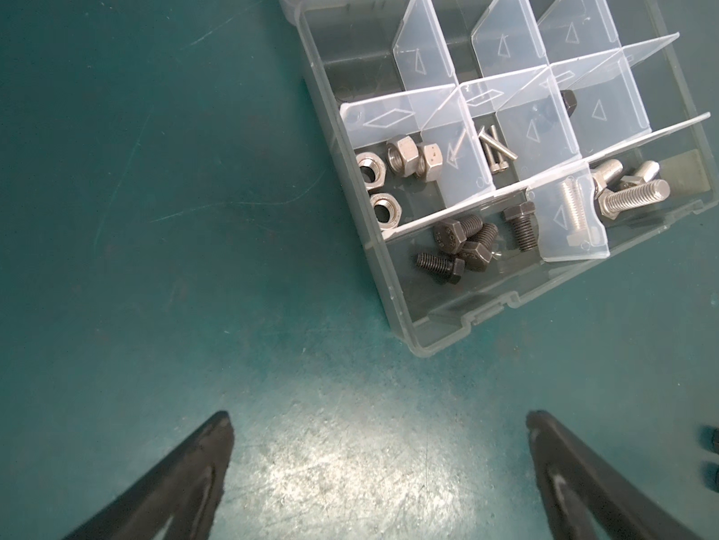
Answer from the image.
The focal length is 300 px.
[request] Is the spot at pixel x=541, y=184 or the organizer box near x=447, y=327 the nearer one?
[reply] The organizer box near x=447, y=327.
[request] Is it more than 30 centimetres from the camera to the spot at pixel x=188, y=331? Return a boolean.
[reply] False
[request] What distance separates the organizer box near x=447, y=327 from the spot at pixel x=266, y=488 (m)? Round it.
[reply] 0.14 metres.
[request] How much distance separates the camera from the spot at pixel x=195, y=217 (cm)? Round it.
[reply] 19 centimetres.
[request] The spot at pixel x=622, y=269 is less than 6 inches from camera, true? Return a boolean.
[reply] False
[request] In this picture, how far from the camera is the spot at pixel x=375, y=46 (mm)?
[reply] 214 millimetres.
